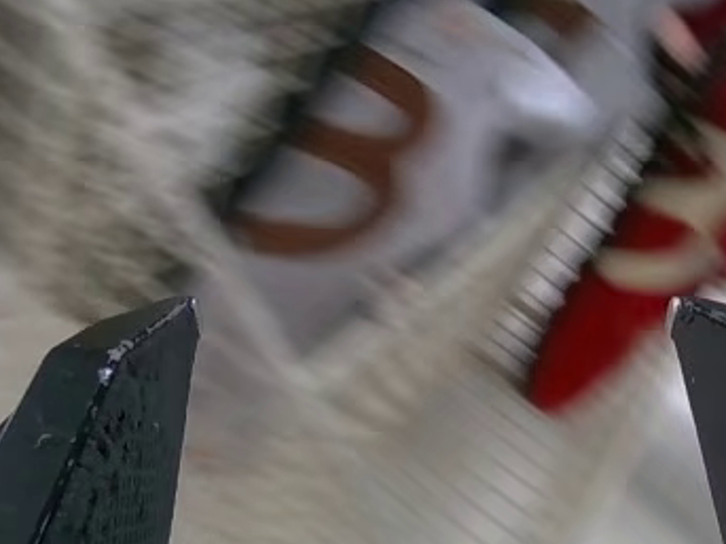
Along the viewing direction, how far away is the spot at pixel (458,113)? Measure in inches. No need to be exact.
Around 8 in
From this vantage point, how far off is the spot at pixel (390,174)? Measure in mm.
Around 214 mm
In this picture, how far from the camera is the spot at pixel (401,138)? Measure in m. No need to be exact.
Around 0.22 m
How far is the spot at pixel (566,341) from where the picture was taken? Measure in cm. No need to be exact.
Around 31 cm
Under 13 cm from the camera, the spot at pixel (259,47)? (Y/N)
N
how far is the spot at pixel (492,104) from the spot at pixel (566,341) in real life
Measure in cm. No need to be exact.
Around 12 cm
